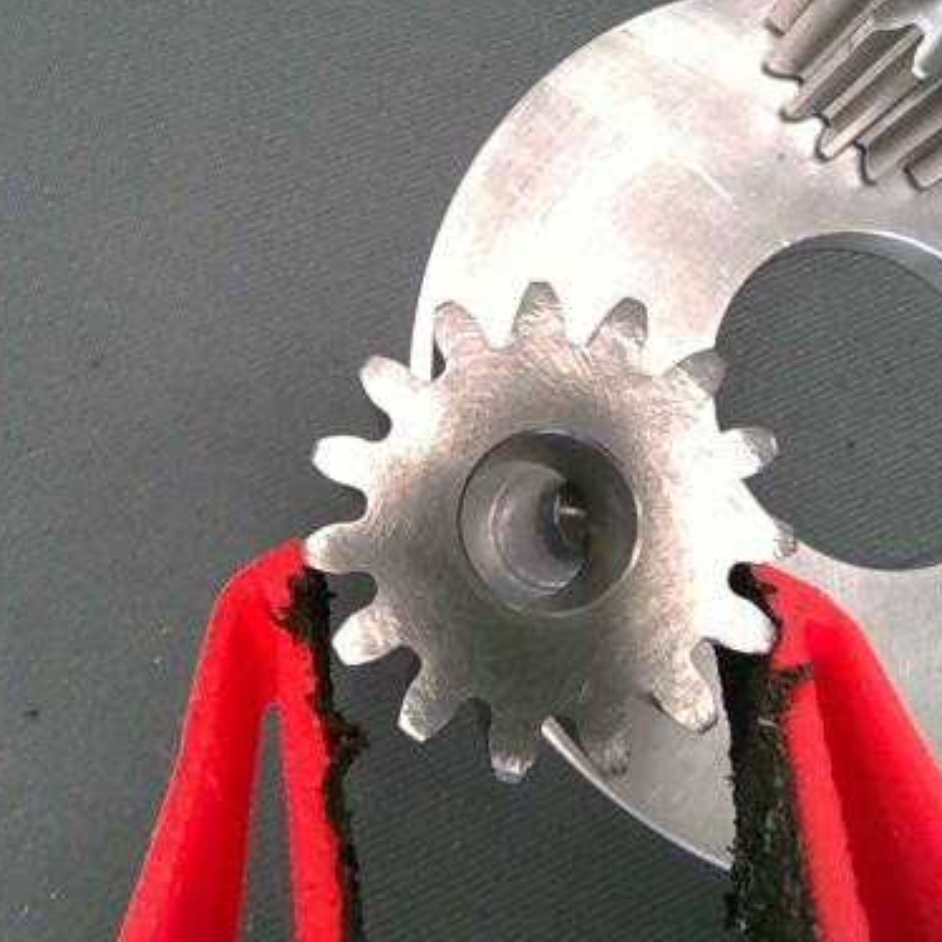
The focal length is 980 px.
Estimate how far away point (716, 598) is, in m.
0.083
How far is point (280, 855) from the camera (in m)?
0.118
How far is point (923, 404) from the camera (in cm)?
14.8
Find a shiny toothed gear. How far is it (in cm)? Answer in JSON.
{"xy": [552, 532], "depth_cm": 9.3}
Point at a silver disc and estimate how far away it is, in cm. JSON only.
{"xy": [648, 175], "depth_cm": 14.3}
